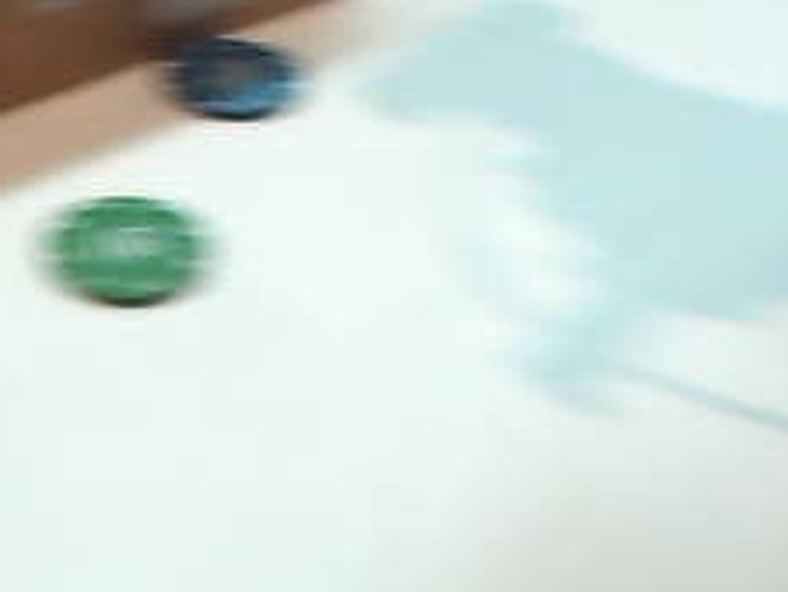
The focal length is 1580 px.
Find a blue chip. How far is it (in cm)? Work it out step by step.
Location: (222, 75)
Edge pixels: (173, 78), (299, 78)
Size in pixels = 299 − 173 = 126 px
True size ≈ 3.4 cm
Distance = focal length × true size / size in pixels = 1580 × 3.4 / 126 = 42.6 cm
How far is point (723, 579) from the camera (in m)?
0.284
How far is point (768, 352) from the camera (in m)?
0.337
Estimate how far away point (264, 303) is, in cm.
34.4
